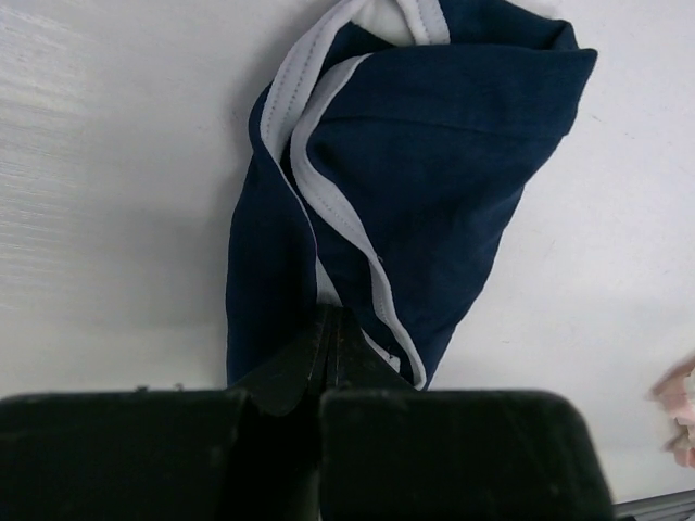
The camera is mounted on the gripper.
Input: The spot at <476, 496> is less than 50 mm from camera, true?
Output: Yes.
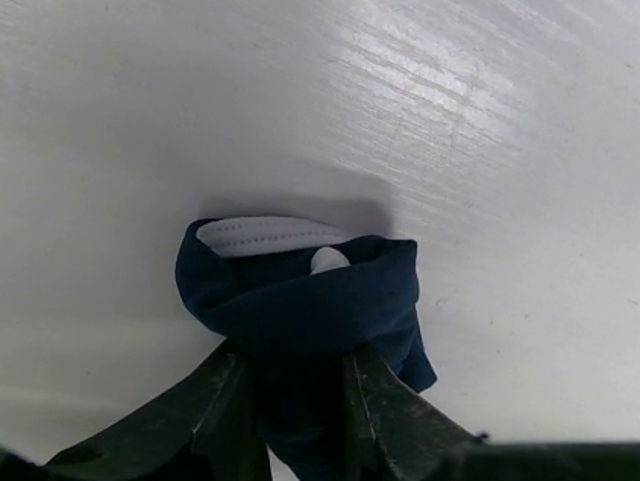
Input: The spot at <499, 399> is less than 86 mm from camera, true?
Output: No.
